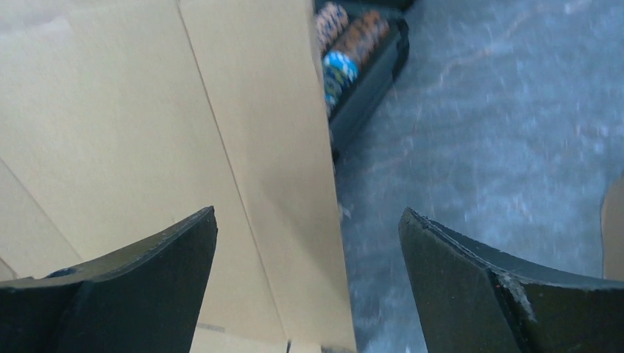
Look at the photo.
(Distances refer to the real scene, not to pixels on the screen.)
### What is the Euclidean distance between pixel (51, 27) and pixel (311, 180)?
About 14.7 cm.

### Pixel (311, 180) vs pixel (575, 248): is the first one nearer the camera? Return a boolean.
True

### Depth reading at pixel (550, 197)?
Roughly 26.1 cm.

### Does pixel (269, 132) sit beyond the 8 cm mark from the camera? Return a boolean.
True

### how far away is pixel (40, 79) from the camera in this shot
Somewhere near 17.2 cm.

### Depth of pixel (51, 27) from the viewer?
Close to 15.4 cm.

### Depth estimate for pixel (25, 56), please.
16.5 cm, roughly.

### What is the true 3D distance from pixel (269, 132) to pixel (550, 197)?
It's about 24.6 cm.

